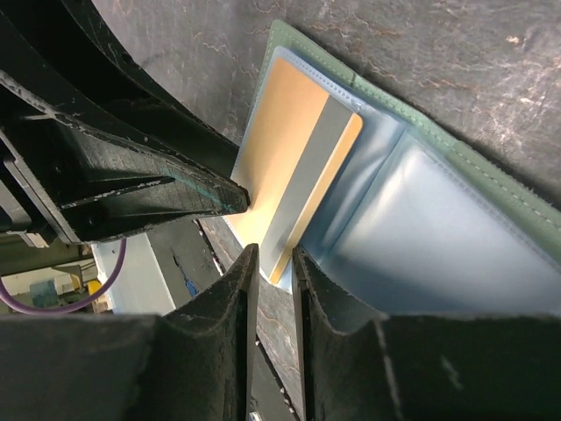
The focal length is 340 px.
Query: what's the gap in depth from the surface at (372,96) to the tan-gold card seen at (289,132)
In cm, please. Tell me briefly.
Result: Around 2.0 cm, I think.
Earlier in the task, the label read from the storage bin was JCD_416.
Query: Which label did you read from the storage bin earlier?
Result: JCD_416
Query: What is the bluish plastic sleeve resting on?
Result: A dark grey speckled surface
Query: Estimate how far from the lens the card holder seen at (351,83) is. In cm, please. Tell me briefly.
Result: 12.6 cm from the camera.
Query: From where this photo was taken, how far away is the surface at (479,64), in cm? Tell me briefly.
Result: Around 9.4 cm.
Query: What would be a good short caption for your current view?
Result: Gripper at a striped card and plastic sleeve
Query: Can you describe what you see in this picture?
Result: Black gripper fingers are at a tan card with a grey stripe, which sits at a bluish plastic sleeve with a grey-green border on a dark speckled surface.
